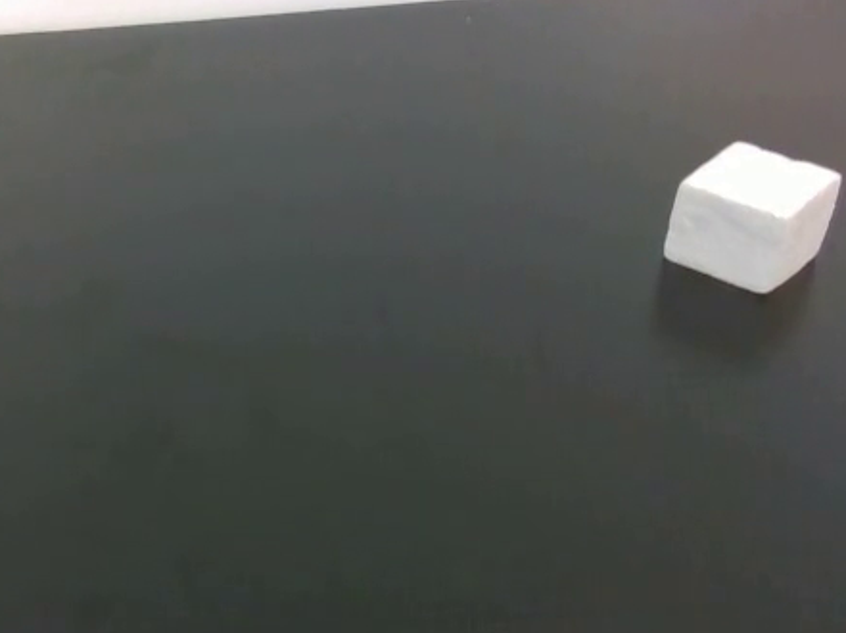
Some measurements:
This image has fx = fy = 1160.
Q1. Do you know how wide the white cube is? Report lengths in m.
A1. 0.045

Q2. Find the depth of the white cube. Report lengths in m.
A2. 0.346

